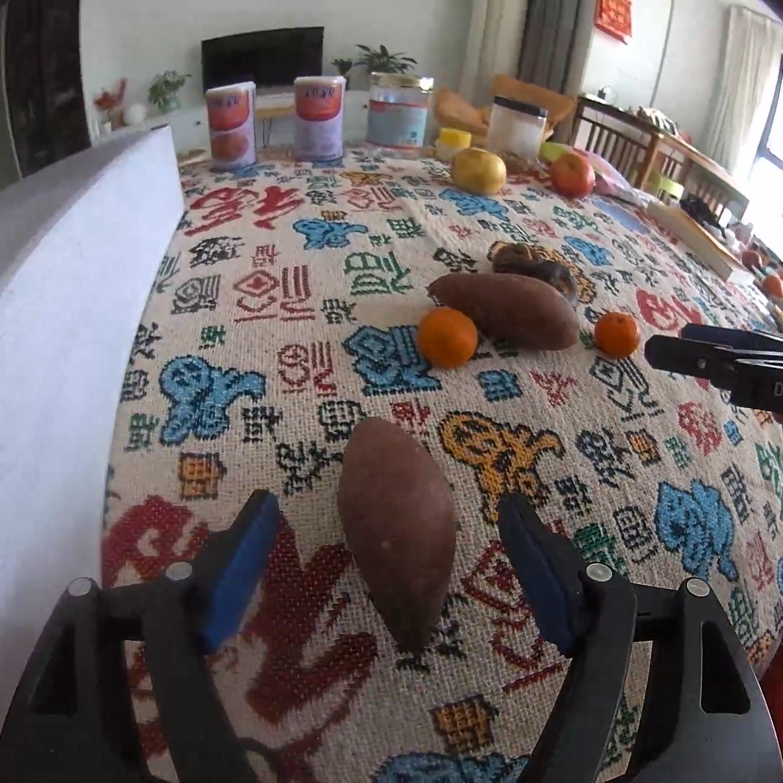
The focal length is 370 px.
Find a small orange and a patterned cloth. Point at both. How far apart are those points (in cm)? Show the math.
Small orange: pixel (446, 332), depth ≈ 18.3 cm
Patterned cloth: pixel (288, 300), depth ≈ 22.1 cm
Difference across the image ≈ 9.5 cm
Depth difference = 22.1 - 18.3 = 3.8 cm
Distance = √(difference across the image² + depth difference²) = √(9.5² + 3.8²) = 10.2 cm
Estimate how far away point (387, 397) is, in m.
0.18
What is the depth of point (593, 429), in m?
0.18
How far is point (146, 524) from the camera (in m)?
0.13
